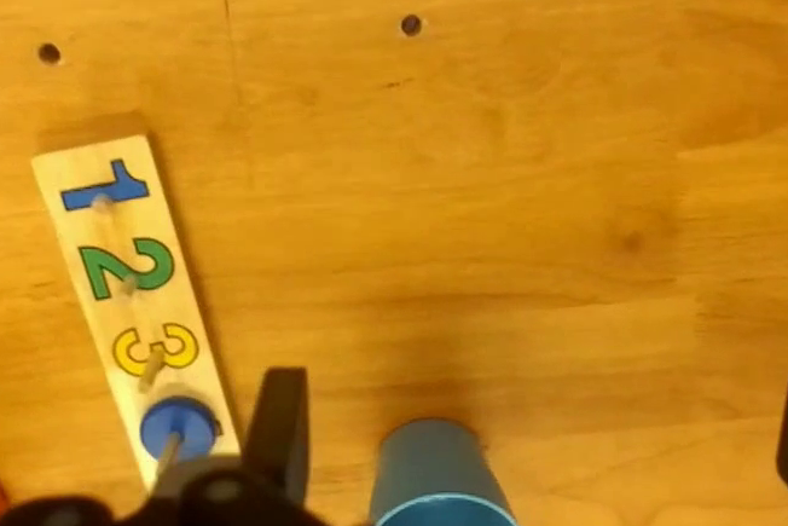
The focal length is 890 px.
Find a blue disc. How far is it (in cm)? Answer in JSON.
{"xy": [178, 416], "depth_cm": 43.9}
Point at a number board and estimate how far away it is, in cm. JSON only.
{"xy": [103, 190], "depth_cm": 40.8}
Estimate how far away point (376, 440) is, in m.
0.475
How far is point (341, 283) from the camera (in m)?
0.437
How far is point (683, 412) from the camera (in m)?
0.475
